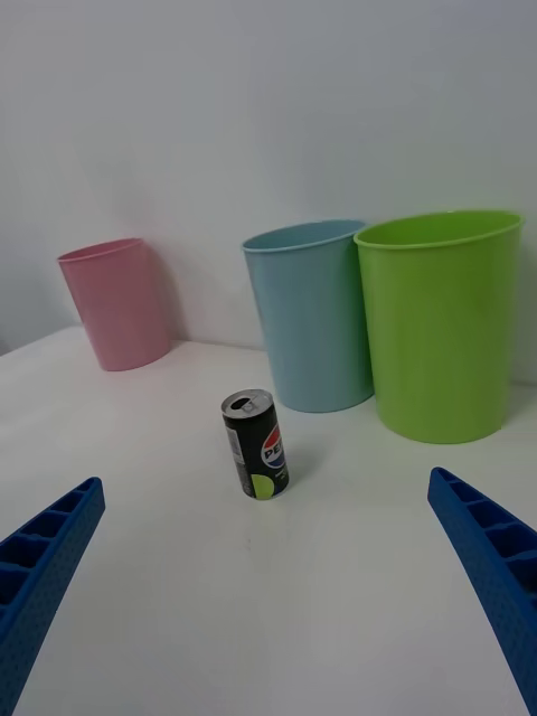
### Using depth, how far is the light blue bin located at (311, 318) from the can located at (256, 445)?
18 centimetres

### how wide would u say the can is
5 centimetres

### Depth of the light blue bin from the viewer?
52 centimetres

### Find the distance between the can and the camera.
43 centimetres

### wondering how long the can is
11 centimetres

